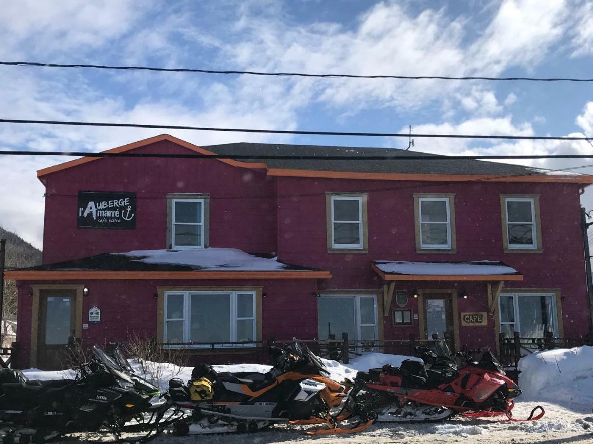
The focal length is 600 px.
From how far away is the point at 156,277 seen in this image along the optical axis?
52.5 feet

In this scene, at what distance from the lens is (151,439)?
314 inches

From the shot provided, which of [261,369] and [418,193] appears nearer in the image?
[261,369]

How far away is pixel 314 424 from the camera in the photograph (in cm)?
896

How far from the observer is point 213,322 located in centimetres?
1691

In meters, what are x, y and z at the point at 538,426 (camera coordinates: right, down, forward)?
(3.59, 3.04, 8.84)

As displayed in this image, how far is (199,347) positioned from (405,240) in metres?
7.03

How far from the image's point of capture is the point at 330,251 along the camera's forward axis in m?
18.0

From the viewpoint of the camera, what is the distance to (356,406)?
9061mm

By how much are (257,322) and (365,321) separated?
135 inches

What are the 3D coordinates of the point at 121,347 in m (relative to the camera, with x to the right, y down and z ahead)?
(-4.41, 3.17, 15.07)

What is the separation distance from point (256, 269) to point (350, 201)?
397cm

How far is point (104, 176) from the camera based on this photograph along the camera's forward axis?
1786 cm

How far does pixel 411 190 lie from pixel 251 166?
5057mm

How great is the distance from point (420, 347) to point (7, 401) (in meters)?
6.58

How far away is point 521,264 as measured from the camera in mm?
18748

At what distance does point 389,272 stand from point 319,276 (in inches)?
79.1

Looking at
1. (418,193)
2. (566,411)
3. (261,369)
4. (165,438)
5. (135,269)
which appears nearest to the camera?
(165,438)

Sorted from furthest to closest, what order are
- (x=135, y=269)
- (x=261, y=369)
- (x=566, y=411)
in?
(x=135, y=269) > (x=261, y=369) > (x=566, y=411)

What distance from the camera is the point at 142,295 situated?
16.3 m

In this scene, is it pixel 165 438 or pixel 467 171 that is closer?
pixel 165 438

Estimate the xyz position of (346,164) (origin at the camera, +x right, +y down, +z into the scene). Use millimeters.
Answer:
(1633, -1897, 19495)
